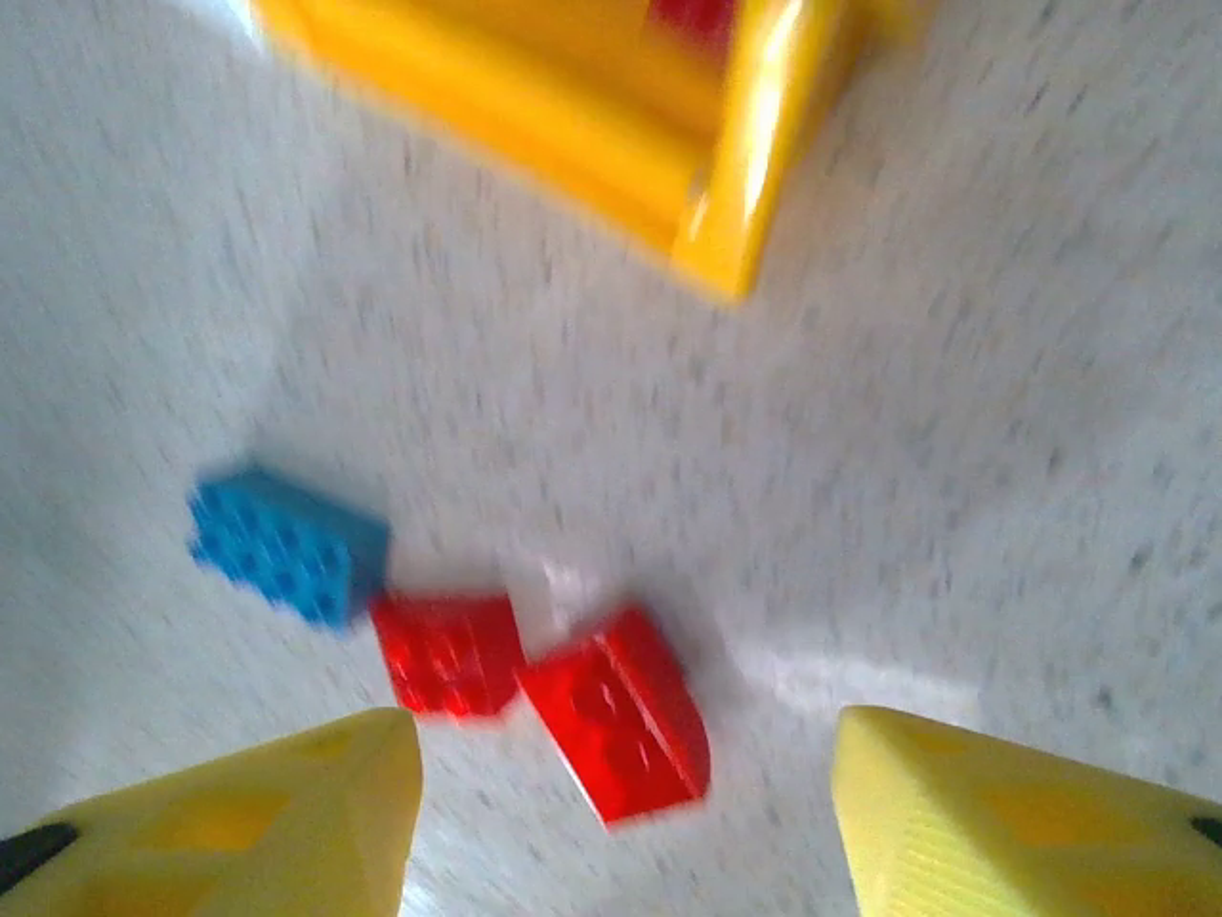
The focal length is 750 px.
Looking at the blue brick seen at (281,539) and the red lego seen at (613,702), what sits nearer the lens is the red lego.
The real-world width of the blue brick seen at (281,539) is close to 3.5 cm.
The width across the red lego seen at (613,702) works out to 3.6 cm.
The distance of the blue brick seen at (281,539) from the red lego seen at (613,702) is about 11.1 cm.
